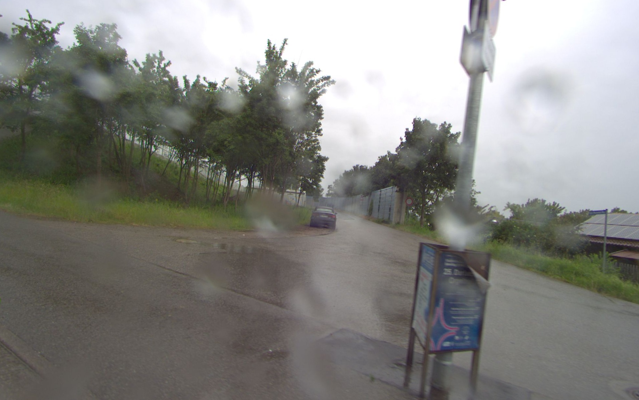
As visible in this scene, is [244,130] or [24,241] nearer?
[24,241]

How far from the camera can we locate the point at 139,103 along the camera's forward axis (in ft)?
65.5

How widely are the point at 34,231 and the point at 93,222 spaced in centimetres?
345

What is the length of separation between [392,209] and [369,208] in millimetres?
17104

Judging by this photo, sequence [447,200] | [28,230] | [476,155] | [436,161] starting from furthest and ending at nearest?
[447,200]
[436,161]
[28,230]
[476,155]

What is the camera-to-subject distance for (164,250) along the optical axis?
27.4 feet

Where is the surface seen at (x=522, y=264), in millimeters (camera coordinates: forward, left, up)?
(13975, -8329, -2544)

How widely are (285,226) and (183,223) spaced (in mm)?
7000

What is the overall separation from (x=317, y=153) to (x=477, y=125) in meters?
27.3

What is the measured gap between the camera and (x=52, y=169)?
27054 mm

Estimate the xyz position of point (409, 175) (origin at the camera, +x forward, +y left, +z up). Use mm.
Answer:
(31176, -8172, 2087)

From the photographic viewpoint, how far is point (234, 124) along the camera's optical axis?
17.8 metres

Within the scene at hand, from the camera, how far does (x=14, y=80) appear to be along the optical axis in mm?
24883

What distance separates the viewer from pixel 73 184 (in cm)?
2506

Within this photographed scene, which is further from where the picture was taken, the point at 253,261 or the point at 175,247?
the point at 175,247

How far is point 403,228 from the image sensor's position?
30.9m

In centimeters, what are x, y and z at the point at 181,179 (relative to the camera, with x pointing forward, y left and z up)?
(5261, 2094, 294)

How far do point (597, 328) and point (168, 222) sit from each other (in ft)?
43.9

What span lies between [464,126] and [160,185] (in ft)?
128

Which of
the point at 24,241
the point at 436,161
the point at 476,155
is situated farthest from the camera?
the point at 436,161

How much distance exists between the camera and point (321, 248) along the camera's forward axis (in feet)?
41.0

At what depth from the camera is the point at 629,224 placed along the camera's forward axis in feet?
73.0

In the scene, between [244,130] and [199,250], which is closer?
[199,250]
